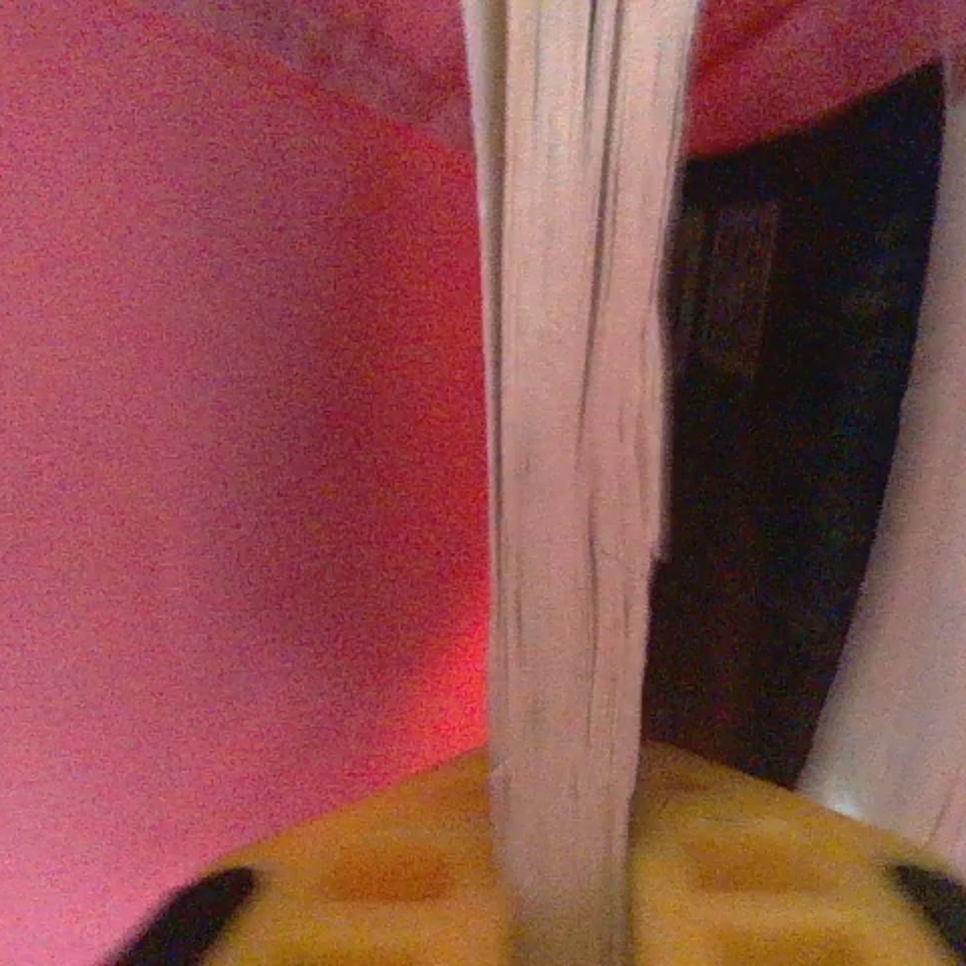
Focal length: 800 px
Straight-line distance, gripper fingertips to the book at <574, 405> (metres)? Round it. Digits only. 0.05
